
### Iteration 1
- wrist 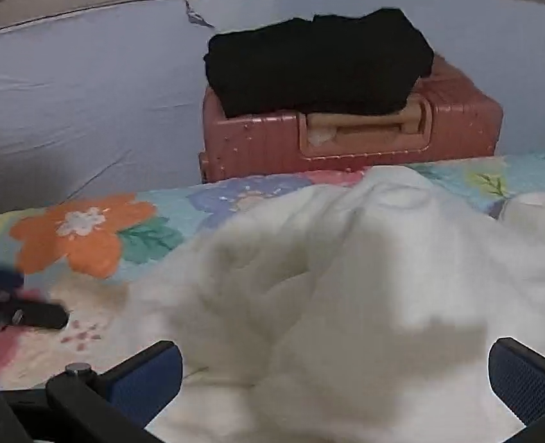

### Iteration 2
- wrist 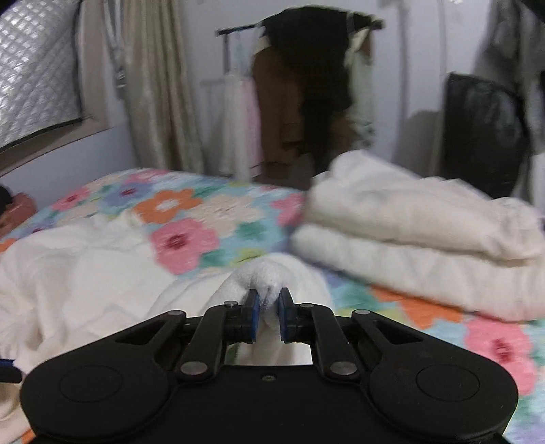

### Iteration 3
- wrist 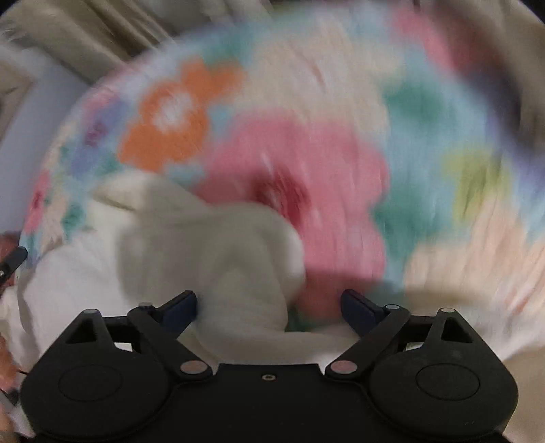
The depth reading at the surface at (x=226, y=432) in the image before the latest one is 3.8 cm.
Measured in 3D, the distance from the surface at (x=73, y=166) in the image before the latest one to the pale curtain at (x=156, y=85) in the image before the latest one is 58.8 cm.
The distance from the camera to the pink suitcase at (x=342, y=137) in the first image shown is 61.2 cm.
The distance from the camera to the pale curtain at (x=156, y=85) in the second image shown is 104.5 cm.
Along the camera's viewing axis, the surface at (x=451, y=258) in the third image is 13.2 cm out.
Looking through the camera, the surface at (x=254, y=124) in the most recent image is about 21.5 cm away.
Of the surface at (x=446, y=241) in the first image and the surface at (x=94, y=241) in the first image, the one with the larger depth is the surface at (x=94, y=241) in the first image.
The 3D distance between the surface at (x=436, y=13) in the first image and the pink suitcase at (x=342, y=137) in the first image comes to 41.6 cm.
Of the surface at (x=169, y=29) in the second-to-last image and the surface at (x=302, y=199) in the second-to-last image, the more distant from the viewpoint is the surface at (x=169, y=29) in the second-to-last image.
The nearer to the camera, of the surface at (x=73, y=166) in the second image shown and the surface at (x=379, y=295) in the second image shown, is the surface at (x=379, y=295) in the second image shown.
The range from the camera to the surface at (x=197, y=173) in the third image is 22.2 cm.
